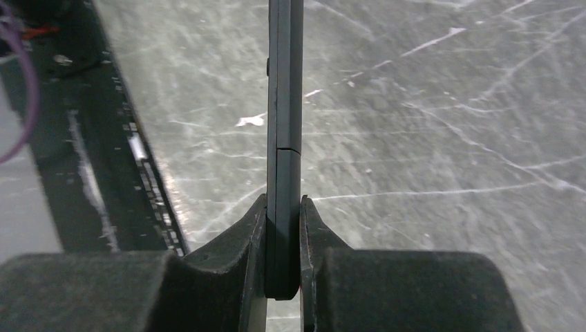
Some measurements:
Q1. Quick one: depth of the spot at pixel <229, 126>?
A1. 14.2in

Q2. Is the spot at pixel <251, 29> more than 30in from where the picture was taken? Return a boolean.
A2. false

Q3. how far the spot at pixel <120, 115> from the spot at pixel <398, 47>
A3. 14.1in

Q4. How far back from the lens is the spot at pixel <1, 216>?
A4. 13.0in

